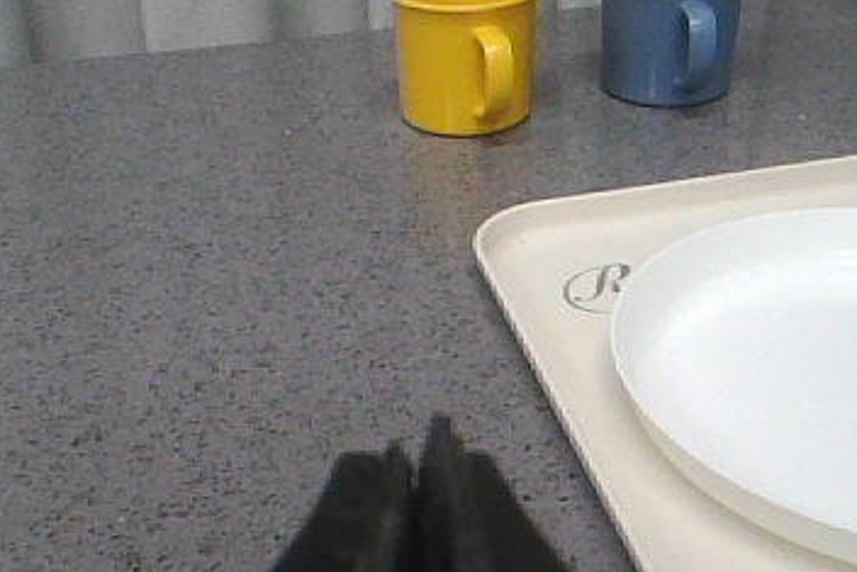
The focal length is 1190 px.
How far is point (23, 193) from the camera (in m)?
0.551
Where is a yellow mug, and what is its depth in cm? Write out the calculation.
Pixel: (466, 47)
Edges: (395, 47), (536, 47)
Span in pixels = 536 - 395 = 141 px
True span ≈ 6.9 cm
Depth = focal length * true span / span in pixels = 1190 * 6.9 / 141 = 58.2 cm
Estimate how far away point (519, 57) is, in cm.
57.1
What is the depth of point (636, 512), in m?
0.345
